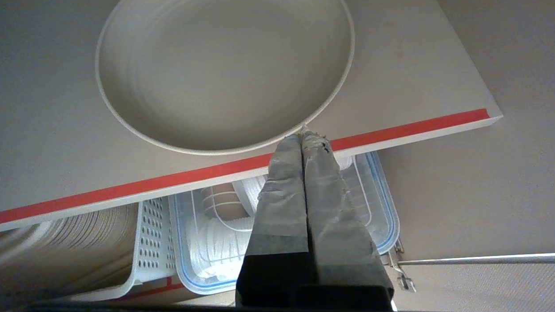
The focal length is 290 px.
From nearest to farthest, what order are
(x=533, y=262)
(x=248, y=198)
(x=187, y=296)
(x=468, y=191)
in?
(x=533, y=262), (x=468, y=191), (x=248, y=198), (x=187, y=296)

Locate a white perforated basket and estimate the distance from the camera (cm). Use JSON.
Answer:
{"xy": [152, 236], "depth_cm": 47.1}

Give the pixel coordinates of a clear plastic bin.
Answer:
(378, 204)

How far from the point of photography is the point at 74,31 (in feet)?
0.906

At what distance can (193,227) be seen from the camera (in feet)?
1.336

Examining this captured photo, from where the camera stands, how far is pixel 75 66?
10.28 inches

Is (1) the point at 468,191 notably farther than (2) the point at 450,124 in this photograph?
Yes

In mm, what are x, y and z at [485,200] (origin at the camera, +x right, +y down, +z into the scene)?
(182, 39, 248)

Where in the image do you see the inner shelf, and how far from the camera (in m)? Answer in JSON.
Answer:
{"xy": [436, 84], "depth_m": 0.232}

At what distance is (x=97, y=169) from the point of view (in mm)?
222

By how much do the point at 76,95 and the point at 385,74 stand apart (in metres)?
0.268

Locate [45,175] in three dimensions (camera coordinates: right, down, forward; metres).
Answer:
(-0.182, 0.015, 0.223)

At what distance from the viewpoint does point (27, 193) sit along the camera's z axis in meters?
0.217

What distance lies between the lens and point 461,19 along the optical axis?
231 mm

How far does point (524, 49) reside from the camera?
184mm

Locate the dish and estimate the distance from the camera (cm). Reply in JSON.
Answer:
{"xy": [223, 71], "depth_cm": 25.4}

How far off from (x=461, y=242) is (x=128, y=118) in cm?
33.4

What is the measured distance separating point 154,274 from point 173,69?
0.377 m

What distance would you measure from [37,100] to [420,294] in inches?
21.09

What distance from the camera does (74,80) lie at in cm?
25.5

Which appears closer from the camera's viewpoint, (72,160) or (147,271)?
(72,160)
